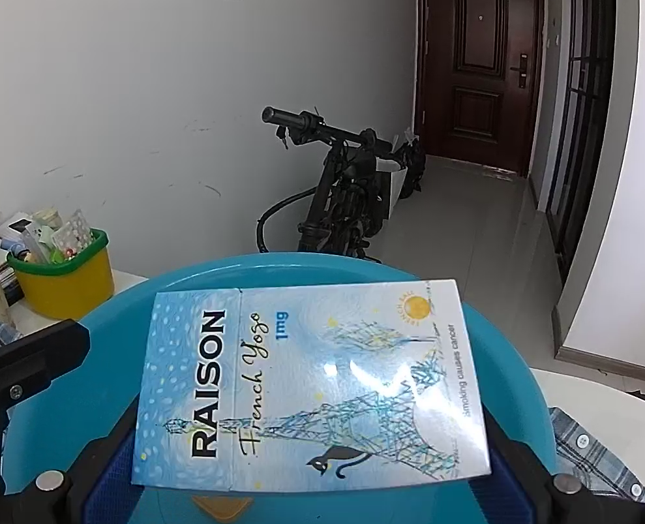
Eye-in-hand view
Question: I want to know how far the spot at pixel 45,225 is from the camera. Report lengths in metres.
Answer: 0.418 metres.

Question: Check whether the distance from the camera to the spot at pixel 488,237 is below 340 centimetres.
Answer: Yes.

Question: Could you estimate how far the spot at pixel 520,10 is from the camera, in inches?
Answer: 113.0 inches.

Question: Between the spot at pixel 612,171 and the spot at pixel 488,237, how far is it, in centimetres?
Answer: 133.9 centimetres.

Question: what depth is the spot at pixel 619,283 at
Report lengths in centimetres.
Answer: 117.6 centimetres.

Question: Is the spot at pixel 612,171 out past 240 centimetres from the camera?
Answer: No.

